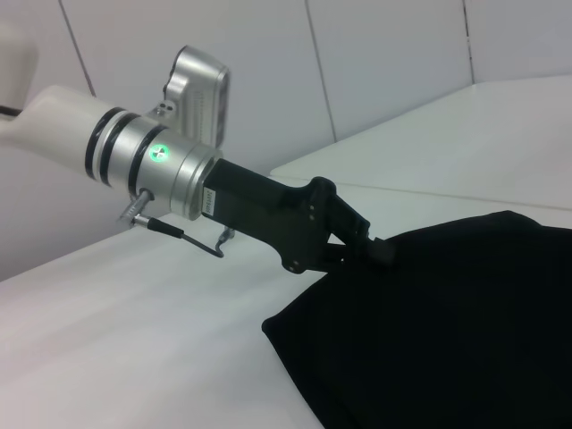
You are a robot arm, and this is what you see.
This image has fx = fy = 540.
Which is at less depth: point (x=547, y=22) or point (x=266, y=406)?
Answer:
Point (x=266, y=406).
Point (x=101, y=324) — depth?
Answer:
51.3 centimeters.
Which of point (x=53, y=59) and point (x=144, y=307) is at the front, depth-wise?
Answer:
Point (x=144, y=307).
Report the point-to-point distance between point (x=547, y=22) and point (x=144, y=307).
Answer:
94.0 centimeters.
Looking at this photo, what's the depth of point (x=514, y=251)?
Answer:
43.3 centimeters.
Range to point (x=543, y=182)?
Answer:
57.3 centimeters.
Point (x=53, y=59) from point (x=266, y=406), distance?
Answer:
64.4 centimeters.
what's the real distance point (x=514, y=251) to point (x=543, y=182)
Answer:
17.7 centimeters.
